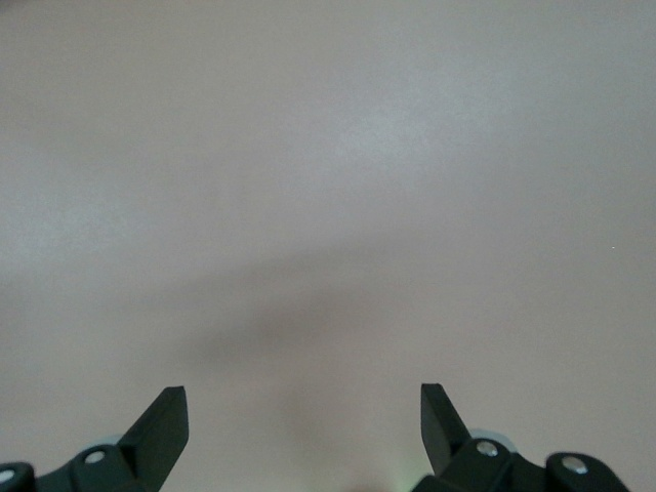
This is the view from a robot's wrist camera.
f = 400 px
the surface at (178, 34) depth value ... 58.8 cm.
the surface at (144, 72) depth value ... 59.8 cm.
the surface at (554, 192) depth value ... 59.4 cm.
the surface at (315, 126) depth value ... 59.8 cm.
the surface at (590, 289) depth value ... 61.2 cm.
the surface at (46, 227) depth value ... 63.7 cm.
